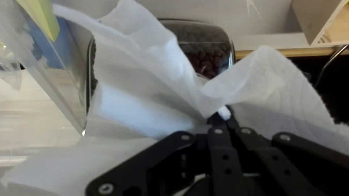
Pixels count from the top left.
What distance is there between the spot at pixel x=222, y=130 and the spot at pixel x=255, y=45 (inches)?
8.3
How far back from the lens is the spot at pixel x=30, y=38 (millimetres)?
244
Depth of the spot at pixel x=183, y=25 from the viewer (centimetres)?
22.1
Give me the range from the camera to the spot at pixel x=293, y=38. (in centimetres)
30.0
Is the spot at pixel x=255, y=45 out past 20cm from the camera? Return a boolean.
True
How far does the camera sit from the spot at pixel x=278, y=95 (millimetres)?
147
